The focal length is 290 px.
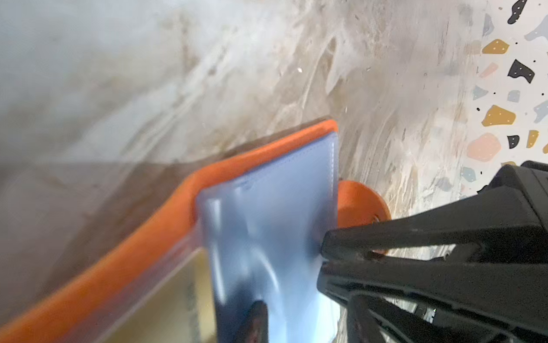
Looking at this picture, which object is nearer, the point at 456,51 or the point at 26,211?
the point at 26,211

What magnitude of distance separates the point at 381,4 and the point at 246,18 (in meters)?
0.10

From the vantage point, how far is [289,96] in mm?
101

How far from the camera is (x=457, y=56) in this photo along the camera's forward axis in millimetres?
312

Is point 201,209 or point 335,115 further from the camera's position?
point 335,115

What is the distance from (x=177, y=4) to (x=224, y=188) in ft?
0.14

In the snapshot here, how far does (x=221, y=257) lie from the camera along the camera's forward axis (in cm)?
8.5

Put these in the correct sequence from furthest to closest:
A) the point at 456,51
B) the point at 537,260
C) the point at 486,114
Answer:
1. the point at 486,114
2. the point at 456,51
3. the point at 537,260

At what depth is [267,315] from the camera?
97 mm

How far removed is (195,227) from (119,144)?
2.7 cm

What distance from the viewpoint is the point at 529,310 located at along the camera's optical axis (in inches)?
3.19

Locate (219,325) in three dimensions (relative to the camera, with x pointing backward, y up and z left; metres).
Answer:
(-0.087, -0.040, 0.015)

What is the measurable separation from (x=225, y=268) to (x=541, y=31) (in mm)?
656

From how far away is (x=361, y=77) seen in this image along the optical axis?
13.9 cm

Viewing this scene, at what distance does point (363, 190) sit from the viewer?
0.465 feet

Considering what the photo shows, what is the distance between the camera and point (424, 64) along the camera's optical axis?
219 millimetres

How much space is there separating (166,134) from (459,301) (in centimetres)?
9.7

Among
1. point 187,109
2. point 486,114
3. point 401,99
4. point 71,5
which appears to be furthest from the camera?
point 486,114

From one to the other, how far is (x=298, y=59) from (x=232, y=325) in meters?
0.08

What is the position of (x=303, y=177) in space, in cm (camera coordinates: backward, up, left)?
(-11.0, -0.2, -1.2)

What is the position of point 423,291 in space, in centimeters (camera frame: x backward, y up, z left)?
(-9.4, -3.7, -5.0)

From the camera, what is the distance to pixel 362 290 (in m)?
0.11

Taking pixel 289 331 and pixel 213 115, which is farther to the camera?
pixel 289 331
